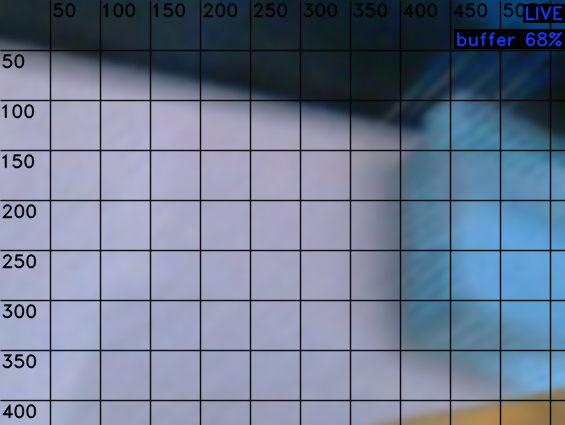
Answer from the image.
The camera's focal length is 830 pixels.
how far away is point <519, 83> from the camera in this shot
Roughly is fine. 31 in
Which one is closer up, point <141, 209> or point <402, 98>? point <141, 209>
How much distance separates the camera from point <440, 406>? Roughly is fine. 24 in
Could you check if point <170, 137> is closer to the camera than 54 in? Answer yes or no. yes
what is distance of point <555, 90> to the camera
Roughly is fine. 32 in
